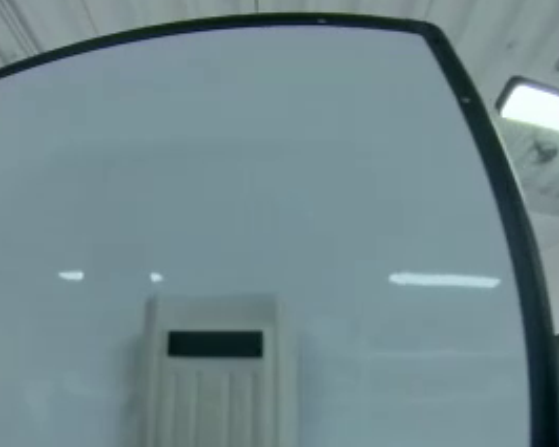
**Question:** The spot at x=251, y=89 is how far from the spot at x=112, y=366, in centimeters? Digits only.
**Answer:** 20.1

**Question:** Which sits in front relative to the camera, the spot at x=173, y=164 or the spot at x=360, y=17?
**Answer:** spot at x=173, y=164

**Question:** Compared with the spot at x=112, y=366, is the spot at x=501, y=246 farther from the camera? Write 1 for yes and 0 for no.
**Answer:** 1

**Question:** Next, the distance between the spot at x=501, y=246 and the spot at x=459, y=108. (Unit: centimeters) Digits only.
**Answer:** 10.6

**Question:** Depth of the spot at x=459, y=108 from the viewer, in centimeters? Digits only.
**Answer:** 21.8

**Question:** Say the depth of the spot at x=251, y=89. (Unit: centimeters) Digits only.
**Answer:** 22.6

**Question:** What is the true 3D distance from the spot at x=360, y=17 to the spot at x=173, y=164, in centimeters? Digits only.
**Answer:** 22.2

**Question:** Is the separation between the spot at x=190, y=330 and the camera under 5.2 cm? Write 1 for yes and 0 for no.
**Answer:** 0

